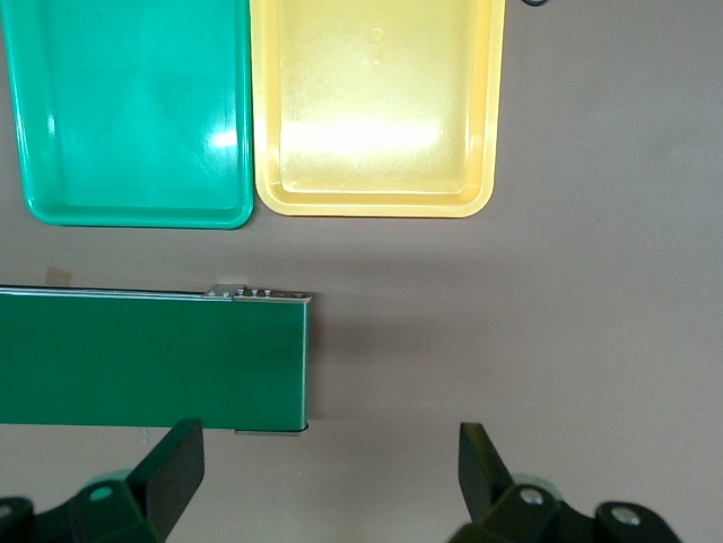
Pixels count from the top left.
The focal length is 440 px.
> pointing at the yellow tray at x=377, y=91: required horizontal and vertical move
right: 3 centimetres, up: 23 centimetres
> Could you estimate how far the yellow tray at x=377, y=91 is from the camera?
about 49 centimetres
